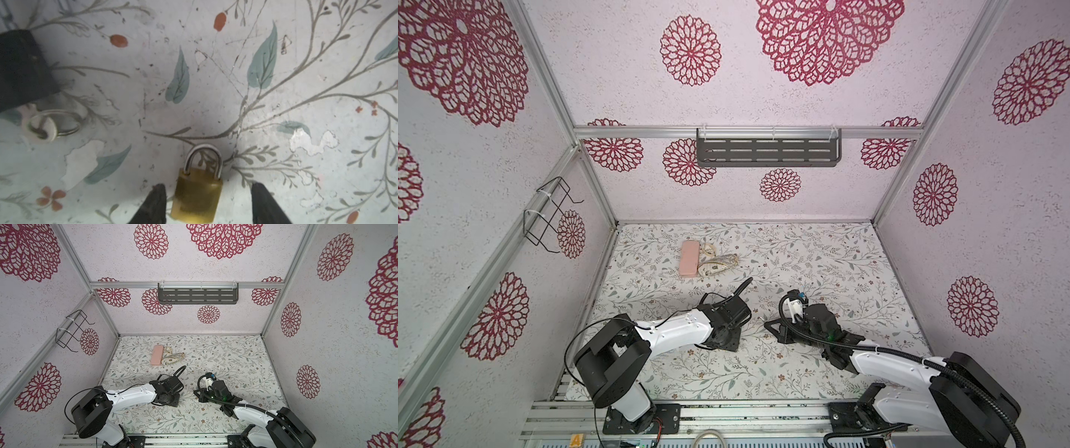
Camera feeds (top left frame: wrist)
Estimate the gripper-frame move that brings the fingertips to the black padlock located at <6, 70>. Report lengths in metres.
left: 0.085, then up: 0.059, then forward: 0.013
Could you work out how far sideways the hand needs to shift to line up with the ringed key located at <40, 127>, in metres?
left: 0.080
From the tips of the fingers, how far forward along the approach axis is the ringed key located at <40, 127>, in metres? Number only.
0.010
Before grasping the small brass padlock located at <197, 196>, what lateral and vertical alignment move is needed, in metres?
left: 0.006, then down: 0.005
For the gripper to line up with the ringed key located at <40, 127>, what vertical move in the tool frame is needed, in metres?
up: 0.032
